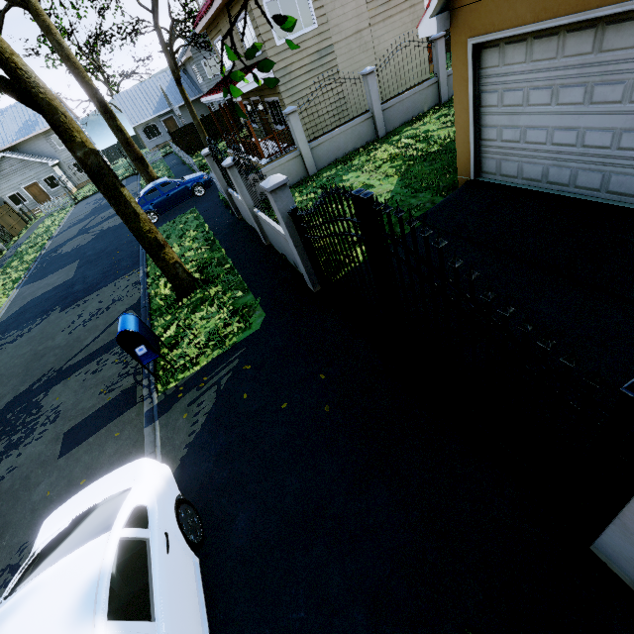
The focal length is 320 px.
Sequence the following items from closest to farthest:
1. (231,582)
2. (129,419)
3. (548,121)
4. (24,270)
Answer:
(231,582), (548,121), (129,419), (24,270)

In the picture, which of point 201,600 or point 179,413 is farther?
point 179,413

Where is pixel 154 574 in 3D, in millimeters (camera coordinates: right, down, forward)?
(-1602, 2528, 3117)

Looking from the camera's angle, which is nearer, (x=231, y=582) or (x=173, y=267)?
(x=231, y=582)

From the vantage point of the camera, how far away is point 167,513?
3727mm

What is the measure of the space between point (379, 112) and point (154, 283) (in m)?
10.8

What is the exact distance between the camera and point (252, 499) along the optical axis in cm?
424

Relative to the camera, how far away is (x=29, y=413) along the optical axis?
7645 mm

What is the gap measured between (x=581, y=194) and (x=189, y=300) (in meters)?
9.02

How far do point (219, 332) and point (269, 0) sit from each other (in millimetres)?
13492

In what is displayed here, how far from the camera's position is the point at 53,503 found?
542 centimetres

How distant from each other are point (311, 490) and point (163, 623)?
72.8 inches

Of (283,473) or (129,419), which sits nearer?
(283,473)

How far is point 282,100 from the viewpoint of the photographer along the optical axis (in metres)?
14.1

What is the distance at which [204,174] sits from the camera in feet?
54.0

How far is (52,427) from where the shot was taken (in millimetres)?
6949

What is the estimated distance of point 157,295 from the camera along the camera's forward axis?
387 inches

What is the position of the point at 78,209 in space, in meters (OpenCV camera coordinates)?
(-21.54, -9.72, 28.66)

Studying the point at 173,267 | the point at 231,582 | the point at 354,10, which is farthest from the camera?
the point at 354,10

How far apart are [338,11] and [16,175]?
39.1 metres

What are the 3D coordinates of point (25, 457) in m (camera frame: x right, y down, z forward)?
(-6.02, 2.89, 6.54)

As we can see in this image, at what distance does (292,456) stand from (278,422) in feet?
2.06

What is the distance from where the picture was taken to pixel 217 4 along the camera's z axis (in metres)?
13.3
